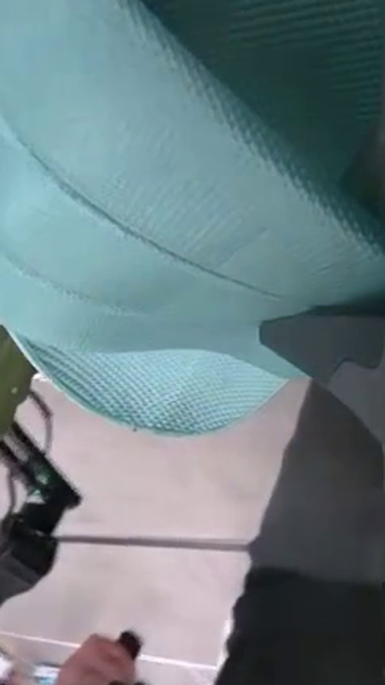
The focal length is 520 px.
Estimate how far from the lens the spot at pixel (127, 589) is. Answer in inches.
122 inches
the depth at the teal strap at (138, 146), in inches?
3 inches
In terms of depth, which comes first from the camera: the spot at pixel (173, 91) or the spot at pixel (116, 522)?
the spot at pixel (173, 91)
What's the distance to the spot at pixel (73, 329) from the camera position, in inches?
5 inches
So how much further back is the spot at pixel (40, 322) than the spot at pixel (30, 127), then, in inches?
2 inches
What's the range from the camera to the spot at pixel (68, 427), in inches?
87 inches
